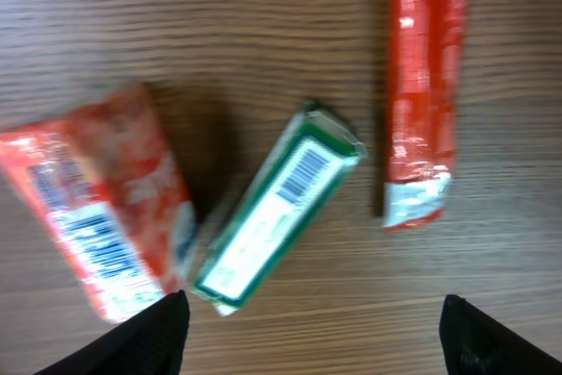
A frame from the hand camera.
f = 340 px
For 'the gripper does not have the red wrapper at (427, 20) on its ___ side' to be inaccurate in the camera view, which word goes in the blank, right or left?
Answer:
right
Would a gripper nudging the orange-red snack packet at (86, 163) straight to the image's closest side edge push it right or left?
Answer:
left
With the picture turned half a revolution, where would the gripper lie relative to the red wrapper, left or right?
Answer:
right
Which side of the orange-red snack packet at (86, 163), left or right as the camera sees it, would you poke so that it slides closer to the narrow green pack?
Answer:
left
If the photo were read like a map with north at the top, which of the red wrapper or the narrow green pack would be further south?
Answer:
the narrow green pack
